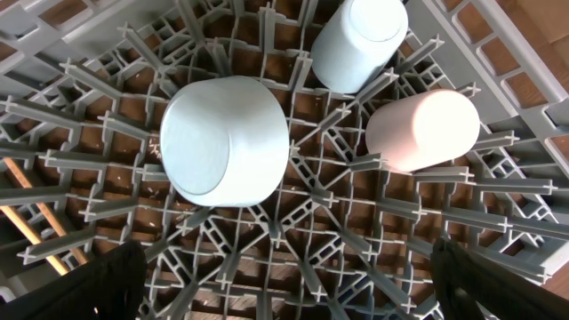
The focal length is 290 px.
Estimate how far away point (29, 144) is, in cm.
29.5
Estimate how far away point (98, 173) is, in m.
0.31
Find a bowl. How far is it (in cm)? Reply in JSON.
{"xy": [225, 141], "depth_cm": 20.6}
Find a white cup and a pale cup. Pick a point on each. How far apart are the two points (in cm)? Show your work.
White cup: at (422, 129), depth: about 22.2 cm
Pale cup: at (357, 40), depth: about 24.0 cm
Difference in the image plane: about 8.9 cm
Depth difference = 24.0 - 22.2 = 1.8 cm
Straight-line distance = sqrt(difference in the image plane^2 + depth difference^2) = sqrt(8.9^2 + 1.8^2) = 9.1 cm
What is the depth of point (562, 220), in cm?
31.8
